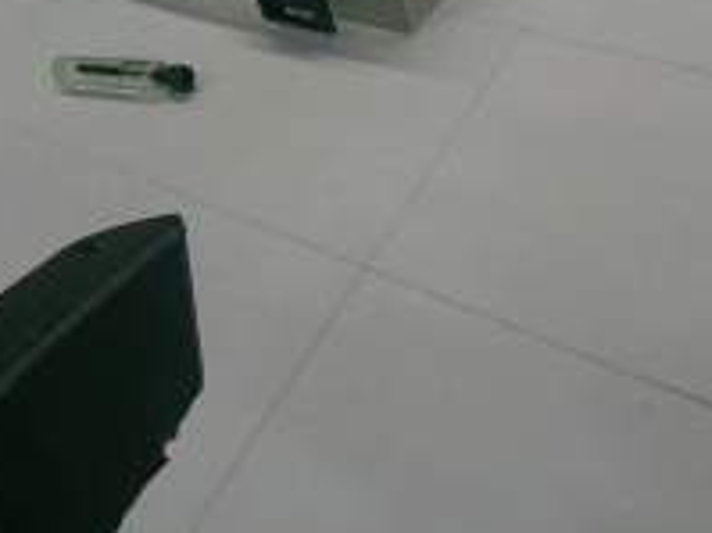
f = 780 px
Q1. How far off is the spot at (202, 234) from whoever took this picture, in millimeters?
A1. 232 millimeters

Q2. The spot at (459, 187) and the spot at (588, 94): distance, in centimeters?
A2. 4.7 centimeters

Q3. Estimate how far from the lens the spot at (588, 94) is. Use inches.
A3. 8.4 inches

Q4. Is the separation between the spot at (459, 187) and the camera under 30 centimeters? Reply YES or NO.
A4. YES

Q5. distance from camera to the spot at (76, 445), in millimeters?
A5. 74 millimeters

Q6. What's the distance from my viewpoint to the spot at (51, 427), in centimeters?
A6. 7.1 centimeters

